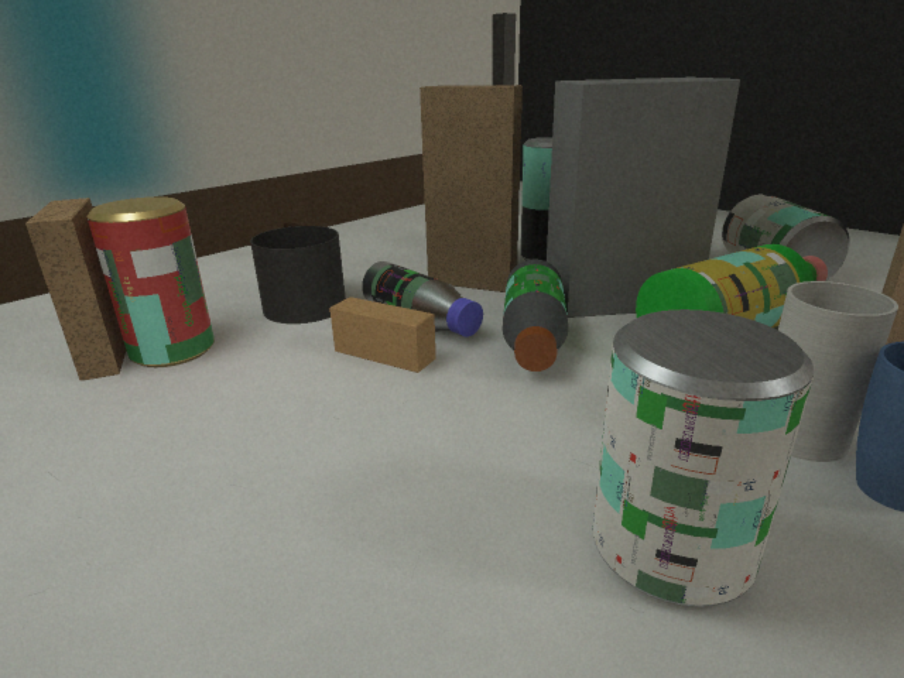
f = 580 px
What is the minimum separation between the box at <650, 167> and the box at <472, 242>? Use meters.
roughly 0.030 m
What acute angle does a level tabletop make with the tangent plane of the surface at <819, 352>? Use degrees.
roughly 90°
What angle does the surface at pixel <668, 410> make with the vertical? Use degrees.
roughly 0°
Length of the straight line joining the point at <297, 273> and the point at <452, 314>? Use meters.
roughly 0.147 m
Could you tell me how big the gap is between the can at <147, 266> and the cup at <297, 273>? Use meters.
roughly 0.055 m
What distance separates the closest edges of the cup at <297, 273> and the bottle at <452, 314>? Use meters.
roughly 0.020 m
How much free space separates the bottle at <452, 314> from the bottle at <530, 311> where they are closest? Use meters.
roughly 0.017 m
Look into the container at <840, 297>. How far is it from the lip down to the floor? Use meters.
roughly 0.088 m
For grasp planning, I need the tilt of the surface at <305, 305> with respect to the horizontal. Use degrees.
roughly 90°
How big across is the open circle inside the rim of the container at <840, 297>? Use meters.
roughly 0.048 m
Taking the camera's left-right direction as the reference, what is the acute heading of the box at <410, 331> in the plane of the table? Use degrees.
roughly 29°
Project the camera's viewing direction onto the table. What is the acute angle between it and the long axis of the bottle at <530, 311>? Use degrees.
roughly 8°
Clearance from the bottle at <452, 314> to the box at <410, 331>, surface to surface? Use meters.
roughly 0.025 m
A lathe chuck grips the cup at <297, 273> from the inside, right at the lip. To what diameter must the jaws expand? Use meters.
roughly 0.077 m
